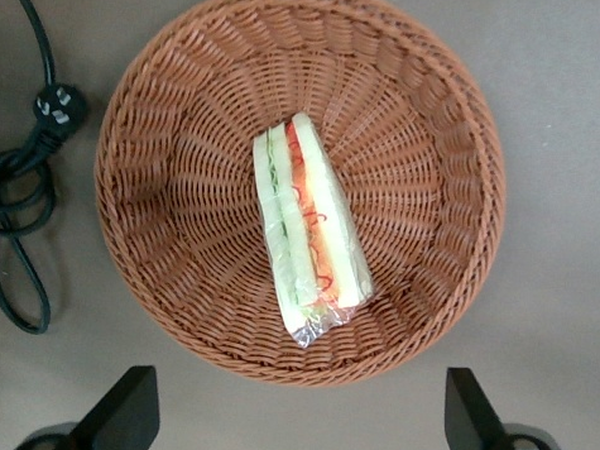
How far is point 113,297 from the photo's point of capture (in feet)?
1.487

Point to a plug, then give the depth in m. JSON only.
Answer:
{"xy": [60, 110], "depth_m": 0.374}

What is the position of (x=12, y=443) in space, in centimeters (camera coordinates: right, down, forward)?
(-28.5, 21.7, 51.4)

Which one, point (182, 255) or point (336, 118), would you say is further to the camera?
point (182, 255)

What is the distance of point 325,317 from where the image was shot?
288 mm

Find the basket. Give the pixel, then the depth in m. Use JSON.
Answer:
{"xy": [440, 135], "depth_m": 0.352}

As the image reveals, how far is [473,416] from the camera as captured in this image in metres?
0.114

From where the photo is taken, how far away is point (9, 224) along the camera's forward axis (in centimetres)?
42.7

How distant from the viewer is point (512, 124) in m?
0.365

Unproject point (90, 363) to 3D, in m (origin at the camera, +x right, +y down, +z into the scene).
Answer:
(-0.195, 0.129, 0.477)

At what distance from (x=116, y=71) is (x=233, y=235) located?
15.8 centimetres

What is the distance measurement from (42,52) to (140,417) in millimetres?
351

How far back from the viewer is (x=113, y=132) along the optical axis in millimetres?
349

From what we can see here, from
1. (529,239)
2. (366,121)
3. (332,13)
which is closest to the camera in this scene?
(332,13)

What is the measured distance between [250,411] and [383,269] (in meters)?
0.194

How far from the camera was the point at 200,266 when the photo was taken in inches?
16.57

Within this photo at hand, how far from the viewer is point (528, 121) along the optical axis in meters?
0.362

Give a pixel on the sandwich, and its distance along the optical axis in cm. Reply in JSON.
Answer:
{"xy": [307, 226], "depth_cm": 31.1}

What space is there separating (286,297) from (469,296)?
0.457 feet

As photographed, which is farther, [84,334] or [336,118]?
[84,334]
